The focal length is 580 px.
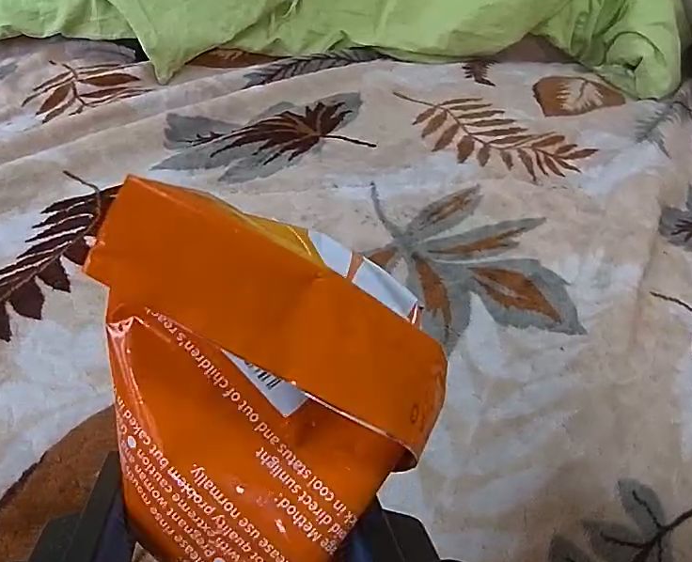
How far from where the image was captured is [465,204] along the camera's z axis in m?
0.35

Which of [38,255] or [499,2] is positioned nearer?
[38,255]

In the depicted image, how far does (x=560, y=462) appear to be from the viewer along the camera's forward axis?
20.4 cm

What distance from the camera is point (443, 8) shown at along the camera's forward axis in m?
0.59

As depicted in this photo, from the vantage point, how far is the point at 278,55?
567 millimetres

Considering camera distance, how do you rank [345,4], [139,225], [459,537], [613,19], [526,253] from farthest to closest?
[613,19] > [345,4] > [526,253] > [459,537] > [139,225]

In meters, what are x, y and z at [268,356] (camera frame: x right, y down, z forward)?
(-0.010, 0.010, 0.078)

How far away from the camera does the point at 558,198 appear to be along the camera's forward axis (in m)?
0.37

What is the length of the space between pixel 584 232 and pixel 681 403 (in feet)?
0.45

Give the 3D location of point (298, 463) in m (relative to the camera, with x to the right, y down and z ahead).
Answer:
(-0.007, 0.028, 0.086)

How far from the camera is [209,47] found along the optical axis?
51.6 centimetres

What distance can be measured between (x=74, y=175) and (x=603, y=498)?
34.1 cm

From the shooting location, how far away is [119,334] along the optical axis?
3.43 inches

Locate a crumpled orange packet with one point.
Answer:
(266, 386)

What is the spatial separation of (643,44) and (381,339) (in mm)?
661

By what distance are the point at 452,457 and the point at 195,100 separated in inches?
14.40

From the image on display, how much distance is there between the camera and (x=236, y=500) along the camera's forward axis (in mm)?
86

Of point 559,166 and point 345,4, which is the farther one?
point 345,4
